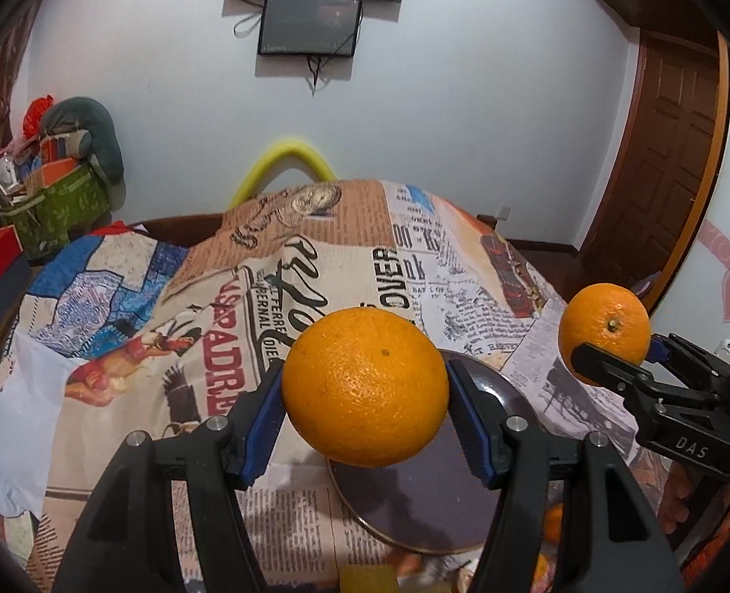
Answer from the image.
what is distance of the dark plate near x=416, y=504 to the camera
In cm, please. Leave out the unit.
18.2
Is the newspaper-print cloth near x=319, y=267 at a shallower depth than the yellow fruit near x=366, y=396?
no
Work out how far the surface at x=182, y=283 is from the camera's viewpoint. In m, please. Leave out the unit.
0.429
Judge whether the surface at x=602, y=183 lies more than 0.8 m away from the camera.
yes
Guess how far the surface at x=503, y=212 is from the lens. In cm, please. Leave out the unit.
166.3
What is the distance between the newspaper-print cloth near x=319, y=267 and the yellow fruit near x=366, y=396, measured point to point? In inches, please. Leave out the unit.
13.5
